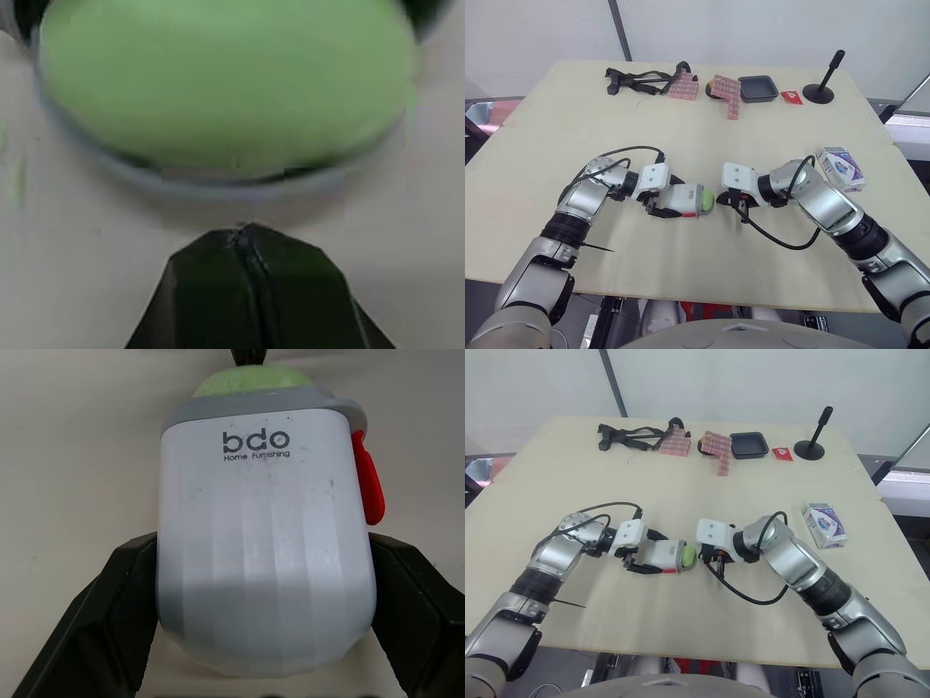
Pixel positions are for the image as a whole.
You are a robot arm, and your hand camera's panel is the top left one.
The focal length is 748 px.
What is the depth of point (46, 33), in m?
0.10
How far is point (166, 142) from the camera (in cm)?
10.0
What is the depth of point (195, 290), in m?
0.07
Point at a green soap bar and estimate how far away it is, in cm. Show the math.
Position in the image: (220, 48)
Edges: (38, 59), (418, 59)
Apparent size = 418 - 38 = 380 px
Actual size ≈ 5.1 cm
Distance = focal length × actual size / apparent size = 748 × 5.1 / 380 = 10.0 cm
